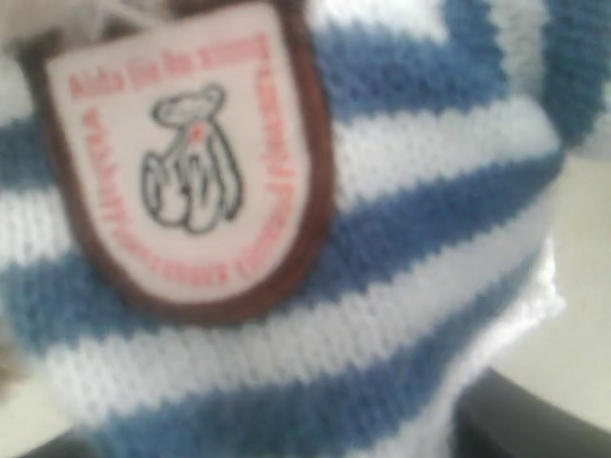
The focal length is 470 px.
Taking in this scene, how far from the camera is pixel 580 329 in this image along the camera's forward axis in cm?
23.3

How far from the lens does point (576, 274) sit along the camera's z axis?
229mm

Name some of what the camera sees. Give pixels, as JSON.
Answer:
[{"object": "chest badge", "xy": [192, 158]}]

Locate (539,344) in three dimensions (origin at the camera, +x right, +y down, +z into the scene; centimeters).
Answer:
(11.5, 6.7, 23.2)

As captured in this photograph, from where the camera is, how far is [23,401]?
0.211 m

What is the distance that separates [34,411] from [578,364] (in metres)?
0.258

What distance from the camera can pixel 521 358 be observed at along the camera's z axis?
0.232 metres

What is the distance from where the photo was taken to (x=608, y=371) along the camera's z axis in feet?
0.779

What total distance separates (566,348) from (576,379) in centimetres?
1.7

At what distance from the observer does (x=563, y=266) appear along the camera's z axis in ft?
0.752

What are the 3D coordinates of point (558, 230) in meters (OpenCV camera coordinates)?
(0.121, 0.011, 0.225)

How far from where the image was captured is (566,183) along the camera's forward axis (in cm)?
22.2

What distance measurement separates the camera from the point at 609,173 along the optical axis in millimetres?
223
